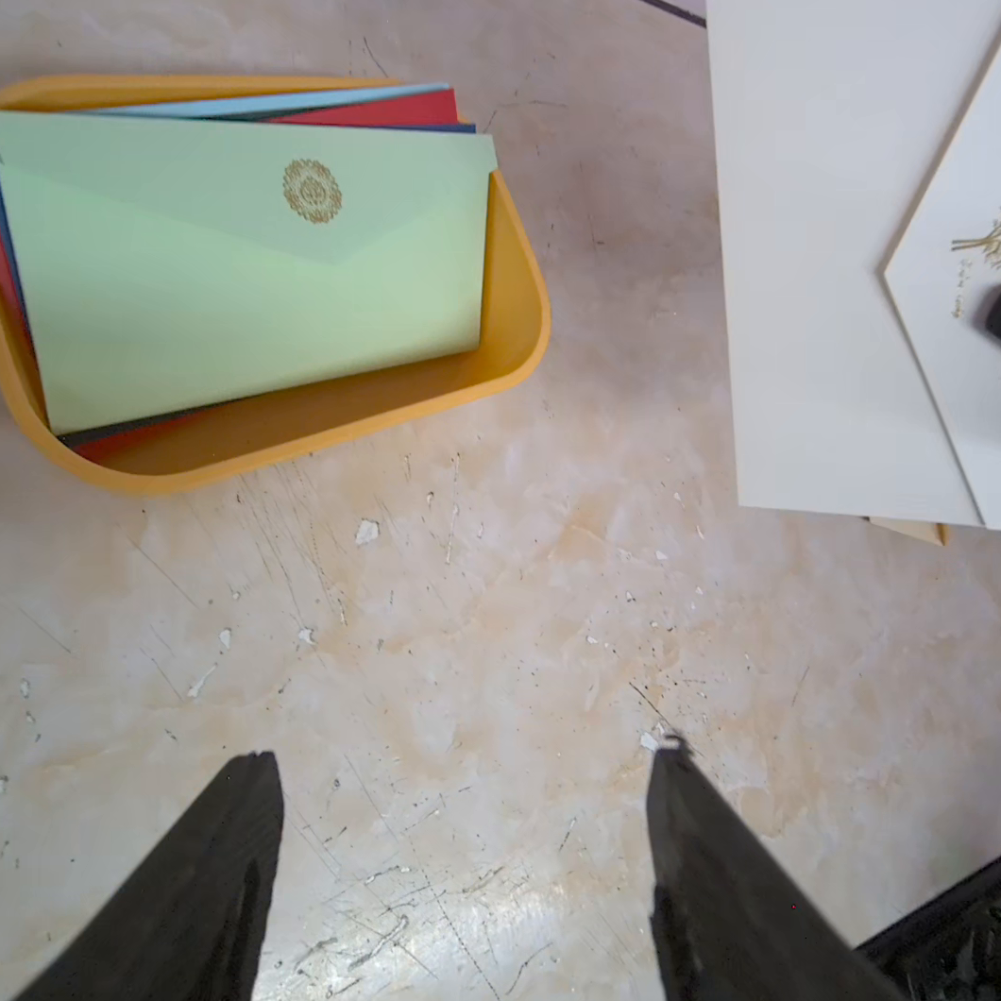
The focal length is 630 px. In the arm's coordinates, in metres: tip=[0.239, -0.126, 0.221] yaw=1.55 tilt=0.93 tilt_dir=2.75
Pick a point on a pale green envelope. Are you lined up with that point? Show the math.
Pale green envelope: pixel (238, 260)
Where the gripper would land, going straight down: (236, 727)
Gap right in the image ≈ -0.029 m
Gap up in the image ≈ 0.167 m
Image right, in the arm's axes = (cos(yaw), sin(yaw)) = (cos(1.55), sin(1.55)) = (0.021, 1.000)
Image up, in the arm's axes = (-sin(yaw), cos(yaw)) = (-1.000, 0.021)
Move = gap right × image right + gap up × image up = -0.029 × (0.021, 1.000) + 0.167 × (-1.000, 0.021) = (-0.168, -0.025) m
Goal = tip + move = (0.239, -0.126) + (-0.168, -0.025) = (0.071, -0.151) m
Length of the move = √((-0.168)² + (-0.025)²) = 0.170 m
Lined up (within 0.02 m)? 0.170 ≥ 0.02, so no
